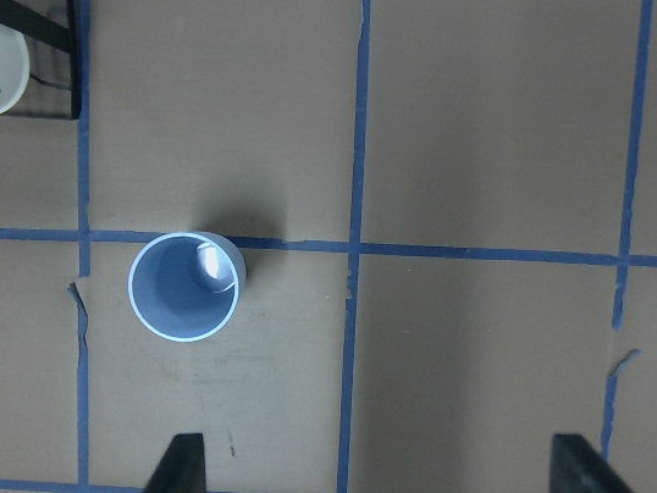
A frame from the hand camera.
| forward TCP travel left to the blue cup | 33.9 cm. |
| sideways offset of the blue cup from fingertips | 14.1 cm left. |
